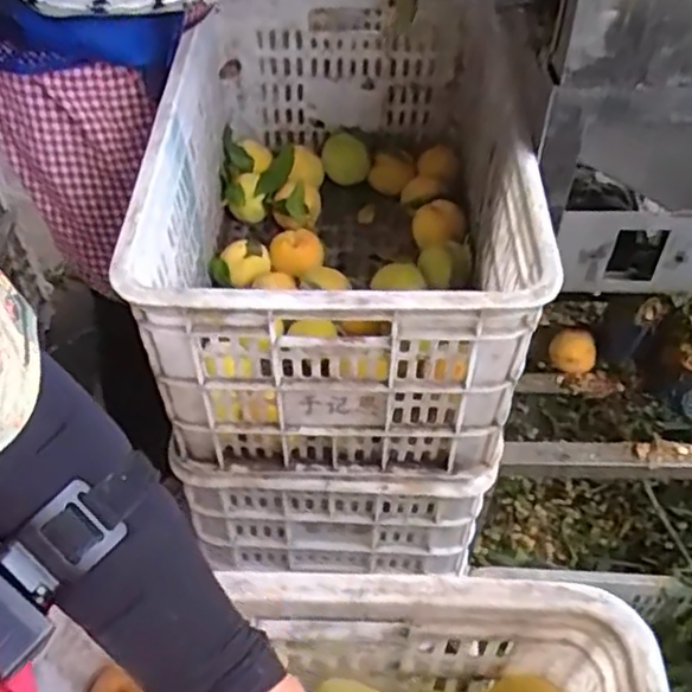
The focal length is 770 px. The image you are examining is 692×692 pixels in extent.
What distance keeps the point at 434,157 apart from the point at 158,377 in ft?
1.822

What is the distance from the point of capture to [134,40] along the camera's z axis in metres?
0.789

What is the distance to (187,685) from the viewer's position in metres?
0.357

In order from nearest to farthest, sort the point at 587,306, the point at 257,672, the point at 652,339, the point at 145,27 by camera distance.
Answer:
the point at 257,672 → the point at 145,27 → the point at 652,339 → the point at 587,306

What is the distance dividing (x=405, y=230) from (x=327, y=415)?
1.311ft

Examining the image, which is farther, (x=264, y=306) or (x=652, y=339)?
(x=652, y=339)

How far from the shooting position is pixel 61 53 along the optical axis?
795 mm

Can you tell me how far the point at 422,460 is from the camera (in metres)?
0.793

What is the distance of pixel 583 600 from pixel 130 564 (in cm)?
25.6

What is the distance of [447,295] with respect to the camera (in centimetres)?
59.6

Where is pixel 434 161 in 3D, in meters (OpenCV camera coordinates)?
(0.121, -0.252, 1.064)

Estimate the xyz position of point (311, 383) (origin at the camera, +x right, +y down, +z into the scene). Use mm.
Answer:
(-31, 33, 689)

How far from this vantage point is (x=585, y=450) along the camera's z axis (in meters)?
1.153

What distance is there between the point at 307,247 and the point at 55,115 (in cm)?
31.6

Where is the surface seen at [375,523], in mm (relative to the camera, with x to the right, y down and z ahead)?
(33, 199, 867)

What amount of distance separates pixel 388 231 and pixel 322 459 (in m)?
0.379

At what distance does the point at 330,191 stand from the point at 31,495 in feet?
2.482

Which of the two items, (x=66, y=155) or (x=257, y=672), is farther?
(x=66, y=155)

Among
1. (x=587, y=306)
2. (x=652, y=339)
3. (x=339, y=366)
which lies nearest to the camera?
(x=339, y=366)

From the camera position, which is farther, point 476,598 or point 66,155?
point 66,155

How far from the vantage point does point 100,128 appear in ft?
2.782

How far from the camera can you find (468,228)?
3.088 ft

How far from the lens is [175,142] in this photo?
75.4 cm
